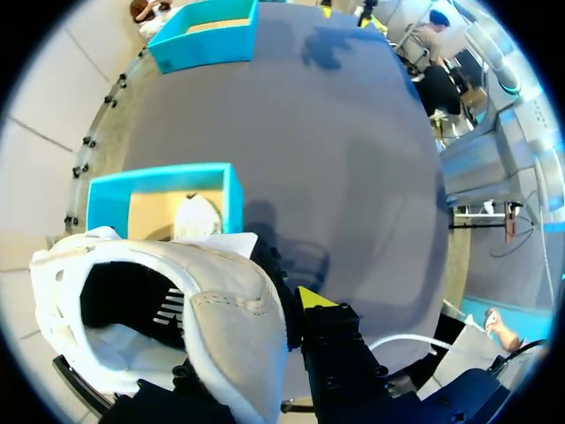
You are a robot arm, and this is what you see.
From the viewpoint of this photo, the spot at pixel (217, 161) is 15in away.
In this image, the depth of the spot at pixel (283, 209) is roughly 15in.
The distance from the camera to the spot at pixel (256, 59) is 16in.
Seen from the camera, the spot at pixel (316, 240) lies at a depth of 15in.
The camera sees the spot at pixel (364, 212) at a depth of 16in.
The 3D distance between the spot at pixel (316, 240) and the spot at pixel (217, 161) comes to 11in.
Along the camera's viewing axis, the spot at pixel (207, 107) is 15in out.
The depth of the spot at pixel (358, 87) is 17in.
